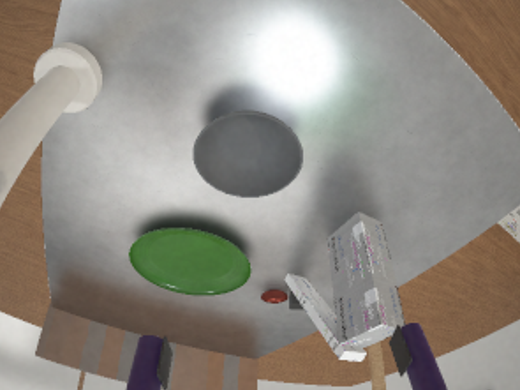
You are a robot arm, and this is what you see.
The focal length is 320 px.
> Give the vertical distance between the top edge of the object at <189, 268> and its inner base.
20mm
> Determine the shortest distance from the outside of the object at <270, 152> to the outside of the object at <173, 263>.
122mm
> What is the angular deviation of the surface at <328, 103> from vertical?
90 deg
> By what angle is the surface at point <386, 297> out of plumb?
0 deg
